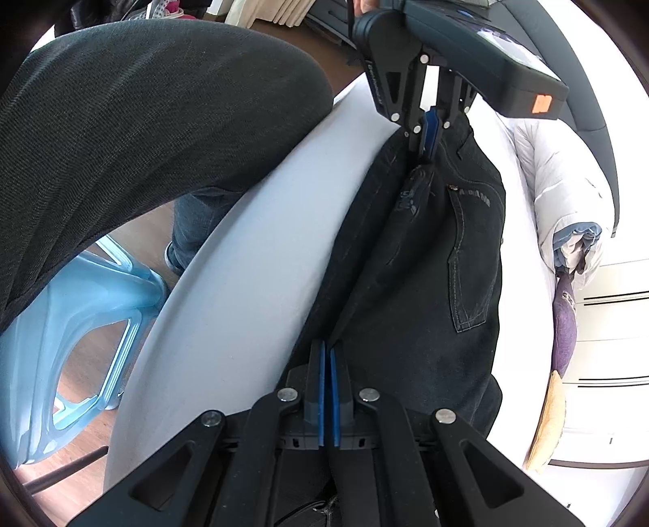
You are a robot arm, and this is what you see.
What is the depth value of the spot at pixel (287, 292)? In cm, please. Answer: 13.7 cm
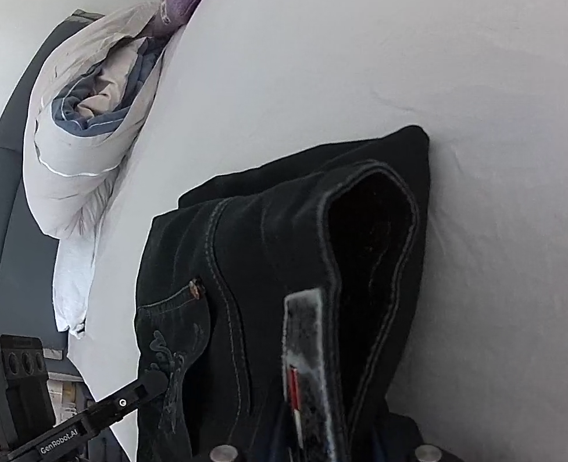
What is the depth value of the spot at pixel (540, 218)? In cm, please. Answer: 8.2 cm
